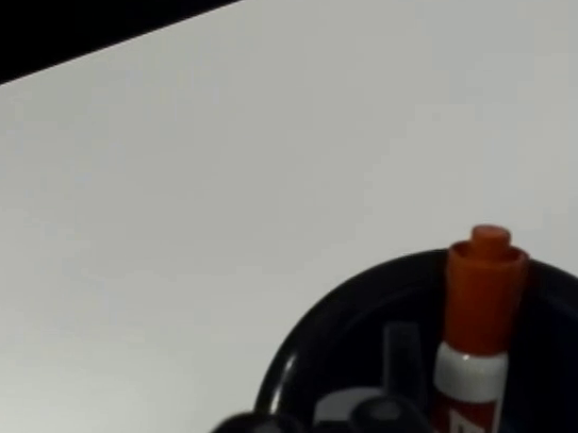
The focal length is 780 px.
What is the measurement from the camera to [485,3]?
355mm

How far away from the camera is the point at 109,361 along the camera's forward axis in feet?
0.89

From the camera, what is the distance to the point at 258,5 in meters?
0.35

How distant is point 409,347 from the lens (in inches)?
5.84

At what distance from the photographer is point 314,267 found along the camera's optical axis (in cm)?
28.9

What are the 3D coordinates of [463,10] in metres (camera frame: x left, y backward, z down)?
(-0.079, -0.353, -0.092)

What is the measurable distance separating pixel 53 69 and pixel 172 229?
0.09 m

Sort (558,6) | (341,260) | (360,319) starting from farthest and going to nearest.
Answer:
(558,6) → (341,260) → (360,319)

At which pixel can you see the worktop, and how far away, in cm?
[55,272], 28.9 cm

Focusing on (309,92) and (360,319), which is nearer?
(360,319)

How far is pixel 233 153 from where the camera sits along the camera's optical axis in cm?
31.4

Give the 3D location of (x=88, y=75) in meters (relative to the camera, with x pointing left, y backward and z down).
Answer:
(0.080, -0.334, -0.057)

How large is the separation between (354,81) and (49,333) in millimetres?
157

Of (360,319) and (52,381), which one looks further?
(52,381)

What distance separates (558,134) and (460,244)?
0.17 m

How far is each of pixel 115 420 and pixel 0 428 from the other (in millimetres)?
36

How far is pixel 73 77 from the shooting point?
0.33 m

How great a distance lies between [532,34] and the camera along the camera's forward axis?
0.35 m
